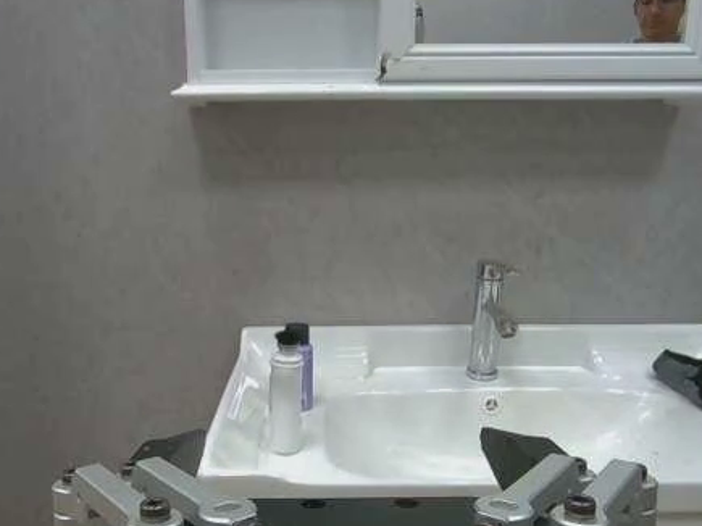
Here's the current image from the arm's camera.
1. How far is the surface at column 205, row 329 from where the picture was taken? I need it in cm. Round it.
The camera is 108 centimetres from the surface at column 205, row 329.
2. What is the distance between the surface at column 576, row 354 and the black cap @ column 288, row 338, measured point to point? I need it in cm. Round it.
Somewhere around 58 centimetres.
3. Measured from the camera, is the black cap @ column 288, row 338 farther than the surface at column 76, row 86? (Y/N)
N
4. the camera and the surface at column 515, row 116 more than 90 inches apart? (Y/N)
N
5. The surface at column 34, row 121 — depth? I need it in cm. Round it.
About 101 centimetres from the camera.
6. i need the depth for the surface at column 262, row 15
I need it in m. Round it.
Depth: 0.99 metres.
